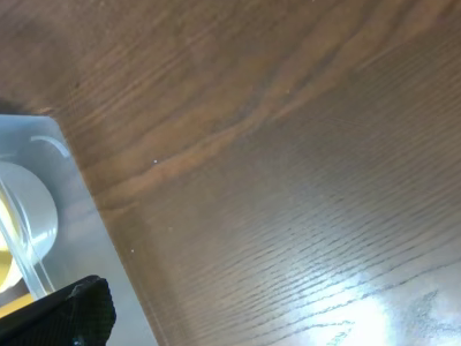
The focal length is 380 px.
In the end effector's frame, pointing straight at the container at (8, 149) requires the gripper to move down.
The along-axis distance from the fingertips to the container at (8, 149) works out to 17.8 centimeters.
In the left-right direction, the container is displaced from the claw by 20.2 centimeters left.
